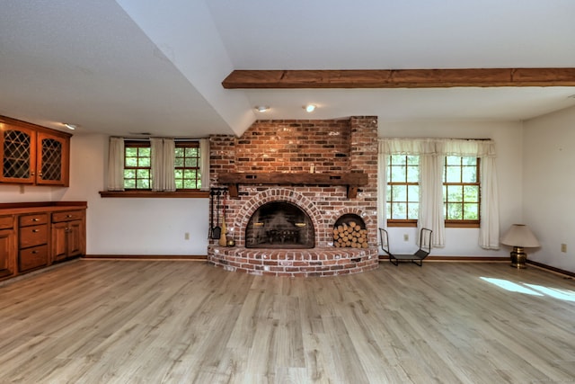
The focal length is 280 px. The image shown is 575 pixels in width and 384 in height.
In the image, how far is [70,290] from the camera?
331 cm

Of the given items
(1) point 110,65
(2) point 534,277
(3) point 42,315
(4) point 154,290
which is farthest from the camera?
(2) point 534,277

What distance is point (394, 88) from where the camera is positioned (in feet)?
10.8

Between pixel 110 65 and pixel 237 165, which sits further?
pixel 237 165

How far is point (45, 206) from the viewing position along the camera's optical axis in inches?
175

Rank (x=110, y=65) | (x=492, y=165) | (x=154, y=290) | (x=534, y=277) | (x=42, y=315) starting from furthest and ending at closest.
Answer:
(x=492, y=165), (x=534, y=277), (x=154, y=290), (x=42, y=315), (x=110, y=65)

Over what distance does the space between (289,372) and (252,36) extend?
2523 mm

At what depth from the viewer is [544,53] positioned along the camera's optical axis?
8.39ft

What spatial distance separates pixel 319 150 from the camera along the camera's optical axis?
187 inches

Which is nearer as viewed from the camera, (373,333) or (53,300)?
(373,333)

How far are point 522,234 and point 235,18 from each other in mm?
5168

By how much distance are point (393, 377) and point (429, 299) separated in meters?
1.63

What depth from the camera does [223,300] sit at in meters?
3.03

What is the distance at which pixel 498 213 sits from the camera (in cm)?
480

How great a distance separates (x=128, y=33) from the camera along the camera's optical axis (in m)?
1.69

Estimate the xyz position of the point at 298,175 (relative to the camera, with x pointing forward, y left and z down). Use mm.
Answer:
(4324, -175, -251)

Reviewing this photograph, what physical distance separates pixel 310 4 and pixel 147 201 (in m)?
4.24

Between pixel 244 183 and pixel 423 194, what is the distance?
10.1ft

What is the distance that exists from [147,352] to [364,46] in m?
3.00

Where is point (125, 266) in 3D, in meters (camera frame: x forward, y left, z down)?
(4.39, 2.56, 1.18)

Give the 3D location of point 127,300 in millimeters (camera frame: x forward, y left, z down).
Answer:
(3004, 1732, 1174)

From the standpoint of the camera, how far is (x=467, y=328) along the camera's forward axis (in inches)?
96.7

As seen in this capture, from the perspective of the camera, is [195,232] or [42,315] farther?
[195,232]
